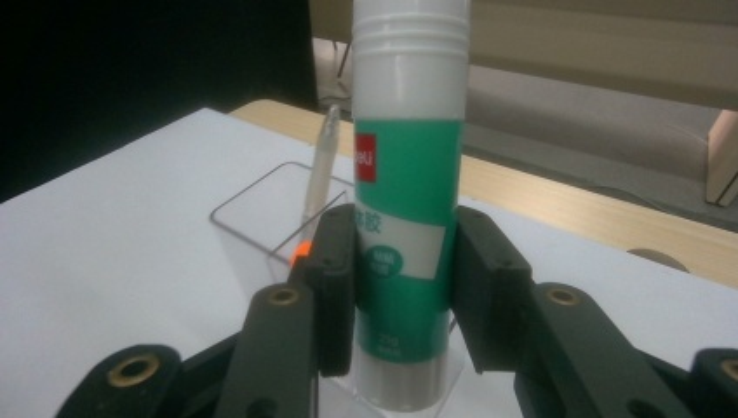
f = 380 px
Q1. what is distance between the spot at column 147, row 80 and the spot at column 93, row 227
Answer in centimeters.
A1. 87.0 cm

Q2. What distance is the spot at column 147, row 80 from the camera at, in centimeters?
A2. 104.3 cm

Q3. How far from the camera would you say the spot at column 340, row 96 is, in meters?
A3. 2.116 m

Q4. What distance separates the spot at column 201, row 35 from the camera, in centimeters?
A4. 110.8 cm

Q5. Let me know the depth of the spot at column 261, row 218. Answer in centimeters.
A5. 21.6 cm

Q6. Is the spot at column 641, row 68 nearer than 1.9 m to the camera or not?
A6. yes

